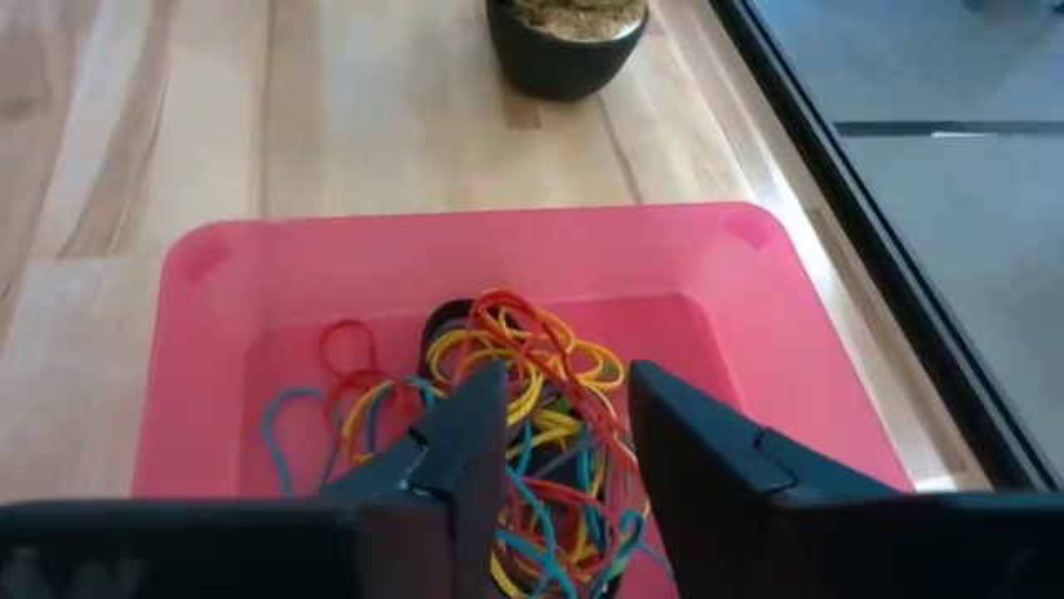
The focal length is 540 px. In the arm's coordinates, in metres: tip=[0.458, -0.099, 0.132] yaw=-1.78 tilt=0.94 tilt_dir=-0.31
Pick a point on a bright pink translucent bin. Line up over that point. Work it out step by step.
Bright pink translucent bin: pixel (674, 282)
Spot straight below the gripper: (523, 495)
Gap right in the image ≈ 0.085 m
Gap up in the image ≈ 0.121 m
Image right, in the arm's axes = (cos(yaw), sin(yaw)) = (cos(-1.78), sin(-1.78)) = (-0.208, -0.978)
Image up, in the arm's axes = (-sin(yaw), cos(yaw)) = (0.978, -0.208)
Move = gap right × image right + gap up × image up = 0.085 × (-0.208, -0.978) + 0.121 × (0.978, -0.208) = (0.101, -0.108) m
Goal = tip + move = (0.458, -0.099) + (0.101, -0.108) = (0.559, -0.207) m
Length of the move = √(0.101² + (-0.108)²) = 0.148 m
Lined up before the move (within 0.02 m)? 0.148 ≥ 0.02, so no
